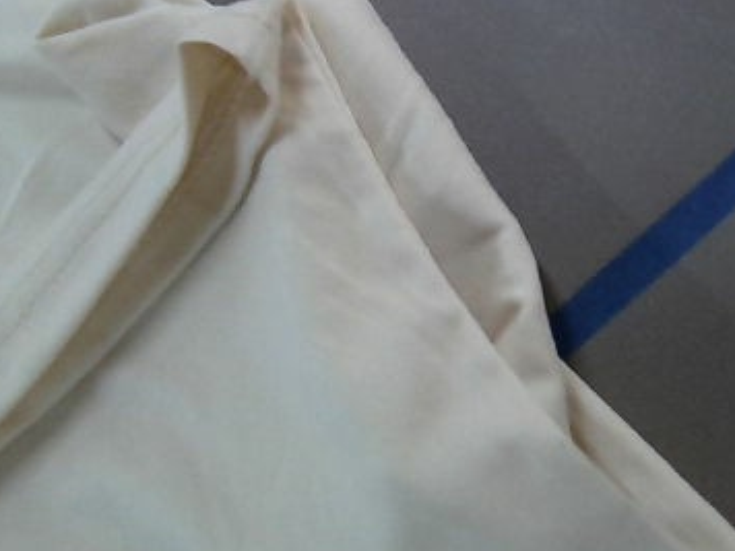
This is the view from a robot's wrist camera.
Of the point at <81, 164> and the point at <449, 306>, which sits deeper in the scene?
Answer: the point at <81, 164>
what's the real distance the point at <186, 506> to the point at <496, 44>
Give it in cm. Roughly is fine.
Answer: 13cm
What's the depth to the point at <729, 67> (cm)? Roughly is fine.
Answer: 21cm
